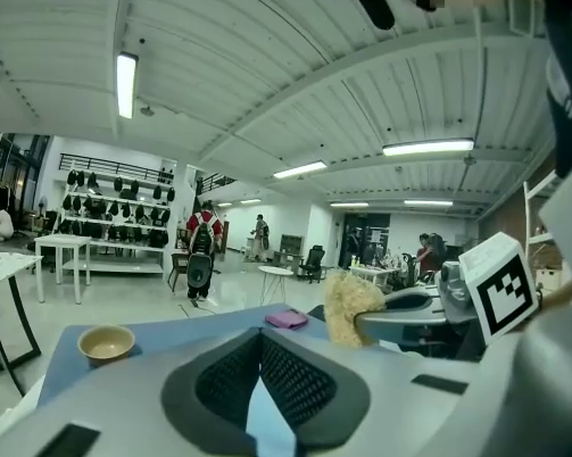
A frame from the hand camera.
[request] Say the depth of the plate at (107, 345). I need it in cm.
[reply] The depth is 19.6 centimeters.
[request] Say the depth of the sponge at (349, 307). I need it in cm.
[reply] The depth is 19.9 centimeters.
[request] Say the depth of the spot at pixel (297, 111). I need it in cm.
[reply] The depth is 216.6 centimeters.
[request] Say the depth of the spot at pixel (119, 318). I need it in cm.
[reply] The depth is 116.2 centimeters.
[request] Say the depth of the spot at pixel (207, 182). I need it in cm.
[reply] The depth is 553.9 centimeters.
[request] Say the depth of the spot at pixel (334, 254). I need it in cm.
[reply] The depth is 508.5 centimeters.
